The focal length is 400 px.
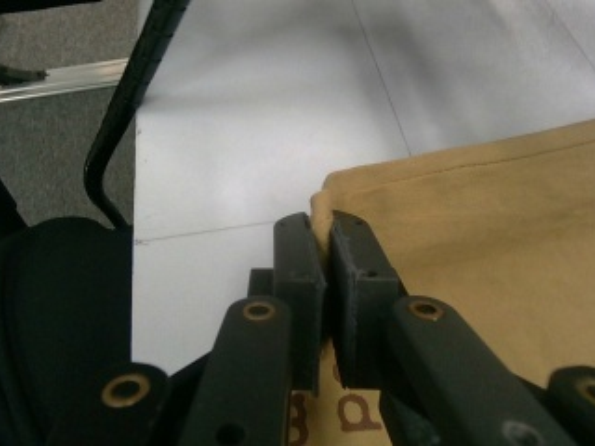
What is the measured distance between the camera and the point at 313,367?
81 mm

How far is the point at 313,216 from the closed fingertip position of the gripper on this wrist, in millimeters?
20

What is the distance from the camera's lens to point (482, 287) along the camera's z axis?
117mm

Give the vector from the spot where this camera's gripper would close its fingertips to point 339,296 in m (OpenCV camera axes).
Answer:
(0.005, 0.007, -0.025)

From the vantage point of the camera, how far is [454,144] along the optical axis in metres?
0.163

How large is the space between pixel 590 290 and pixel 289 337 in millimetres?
95

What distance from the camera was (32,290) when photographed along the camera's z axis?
21.3 centimetres

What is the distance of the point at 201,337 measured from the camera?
12.6 cm

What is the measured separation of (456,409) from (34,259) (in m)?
0.248

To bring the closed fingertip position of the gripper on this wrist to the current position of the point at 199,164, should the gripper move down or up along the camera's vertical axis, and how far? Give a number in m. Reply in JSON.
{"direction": "up", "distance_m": 0.031}

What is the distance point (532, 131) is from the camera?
0.167m

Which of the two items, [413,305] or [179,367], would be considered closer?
[413,305]

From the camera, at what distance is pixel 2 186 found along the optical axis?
0.973ft

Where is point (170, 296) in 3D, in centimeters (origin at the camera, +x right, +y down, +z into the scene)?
(-4.2, 2.4, 13.1)

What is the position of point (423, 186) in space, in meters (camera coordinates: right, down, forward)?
(0.043, -0.012, 0.141)

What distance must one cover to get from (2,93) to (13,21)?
0.987ft

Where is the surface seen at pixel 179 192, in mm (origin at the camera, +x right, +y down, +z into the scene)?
(-44, -11, 149)

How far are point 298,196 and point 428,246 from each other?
49 millimetres

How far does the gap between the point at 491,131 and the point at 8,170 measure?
1.047m

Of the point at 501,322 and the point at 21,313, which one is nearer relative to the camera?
the point at 501,322

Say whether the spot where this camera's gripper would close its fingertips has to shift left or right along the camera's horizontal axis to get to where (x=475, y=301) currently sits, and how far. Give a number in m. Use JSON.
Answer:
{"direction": "right", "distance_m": 0.045}

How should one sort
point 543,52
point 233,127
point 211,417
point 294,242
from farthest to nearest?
point 543,52 > point 233,127 > point 294,242 > point 211,417

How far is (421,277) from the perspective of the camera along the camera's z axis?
0.121 meters

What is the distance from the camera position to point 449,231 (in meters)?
0.131

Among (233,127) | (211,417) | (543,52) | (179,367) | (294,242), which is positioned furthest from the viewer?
(543,52)

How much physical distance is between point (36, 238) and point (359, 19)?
0.228 metres

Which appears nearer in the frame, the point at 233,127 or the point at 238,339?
the point at 238,339
